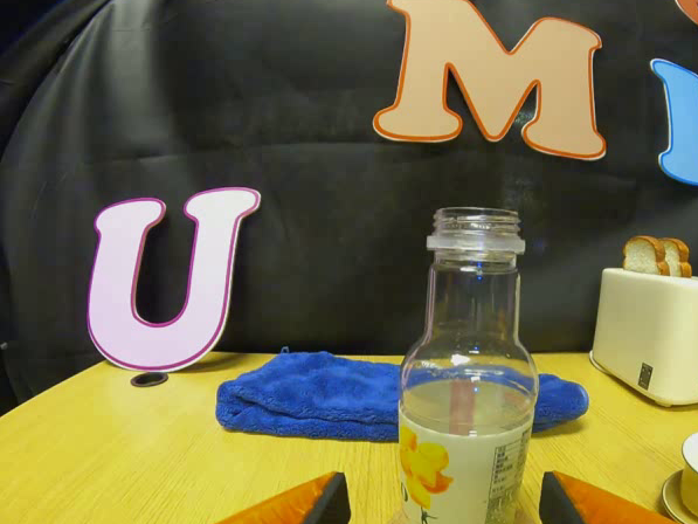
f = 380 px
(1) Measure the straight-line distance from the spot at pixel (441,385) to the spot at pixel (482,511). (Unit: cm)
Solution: Roughly 6.5 cm in a straight line.
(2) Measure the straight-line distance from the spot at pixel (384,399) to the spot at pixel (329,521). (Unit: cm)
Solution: Roughly 21.0 cm in a straight line.
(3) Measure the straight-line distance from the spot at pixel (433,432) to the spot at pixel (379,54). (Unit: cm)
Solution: Roughly 54.4 cm in a straight line.
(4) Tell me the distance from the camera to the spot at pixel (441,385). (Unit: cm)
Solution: Approximately 11.3 cm.
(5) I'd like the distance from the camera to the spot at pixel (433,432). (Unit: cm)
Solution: Somewhere near 11.1 cm.
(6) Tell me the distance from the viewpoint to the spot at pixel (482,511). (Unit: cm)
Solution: Somewhere near 10.6 cm.
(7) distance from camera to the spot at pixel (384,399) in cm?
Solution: 30.4 cm or so.
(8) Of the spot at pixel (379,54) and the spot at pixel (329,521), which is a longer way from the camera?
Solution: The spot at pixel (379,54) is farther.
